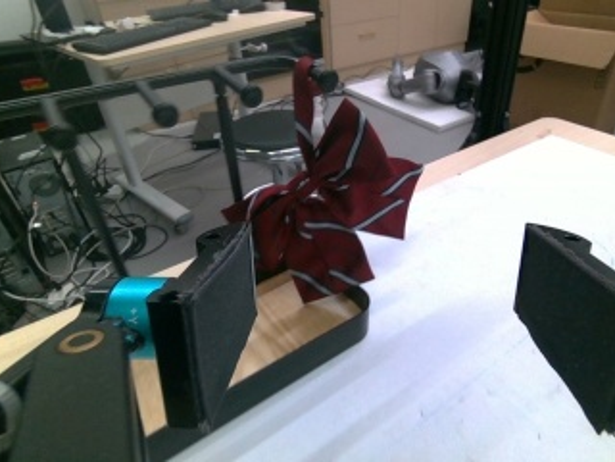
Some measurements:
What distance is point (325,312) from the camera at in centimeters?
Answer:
32.7
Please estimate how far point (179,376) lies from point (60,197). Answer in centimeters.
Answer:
158.6
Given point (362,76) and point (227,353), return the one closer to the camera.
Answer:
point (227,353)
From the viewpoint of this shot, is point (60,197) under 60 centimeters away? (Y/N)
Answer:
N
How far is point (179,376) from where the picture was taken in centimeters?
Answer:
7.6
